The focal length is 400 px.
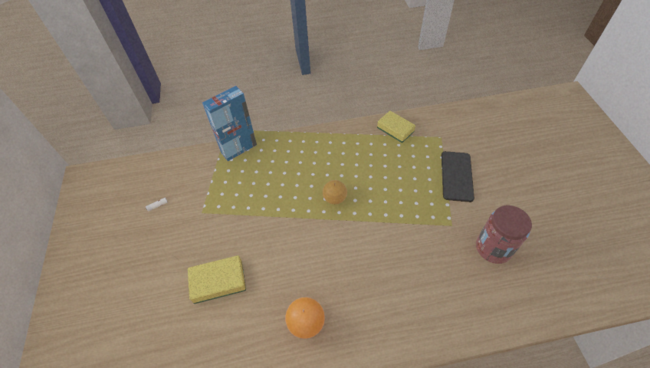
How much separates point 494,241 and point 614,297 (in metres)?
0.279

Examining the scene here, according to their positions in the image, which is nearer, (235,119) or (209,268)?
(209,268)

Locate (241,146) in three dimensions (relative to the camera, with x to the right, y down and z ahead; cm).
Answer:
(-22.3, -10.2, 107.3)

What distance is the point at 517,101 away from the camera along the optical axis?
3.859ft

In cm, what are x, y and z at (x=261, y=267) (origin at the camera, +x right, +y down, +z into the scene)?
(-14.2, 18.6, 89.7)

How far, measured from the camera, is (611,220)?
93.8 centimetres

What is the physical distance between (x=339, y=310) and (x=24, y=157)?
79.6 cm

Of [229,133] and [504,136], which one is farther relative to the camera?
[504,136]

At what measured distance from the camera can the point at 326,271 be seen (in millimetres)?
887

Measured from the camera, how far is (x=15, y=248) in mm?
840

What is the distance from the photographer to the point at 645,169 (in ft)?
3.342

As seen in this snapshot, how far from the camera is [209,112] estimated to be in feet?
3.058

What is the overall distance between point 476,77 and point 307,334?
1.997 meters

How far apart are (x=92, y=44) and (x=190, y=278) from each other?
1407 mm

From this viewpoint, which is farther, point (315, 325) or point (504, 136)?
point (504, 136)

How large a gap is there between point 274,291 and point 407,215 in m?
0.359

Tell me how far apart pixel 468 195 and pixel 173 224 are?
2.369 feet

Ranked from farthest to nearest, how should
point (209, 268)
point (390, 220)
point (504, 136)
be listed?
point (504, 136) → point (390, 220) → point (209, 268)

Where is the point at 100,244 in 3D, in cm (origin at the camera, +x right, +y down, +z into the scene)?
(-52.8, 14.4, 94.3)

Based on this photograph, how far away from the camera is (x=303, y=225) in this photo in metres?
0.957

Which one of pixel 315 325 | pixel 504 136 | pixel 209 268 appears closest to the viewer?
pixel 315 325

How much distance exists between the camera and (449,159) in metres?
1.048

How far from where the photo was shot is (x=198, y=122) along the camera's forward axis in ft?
7.086
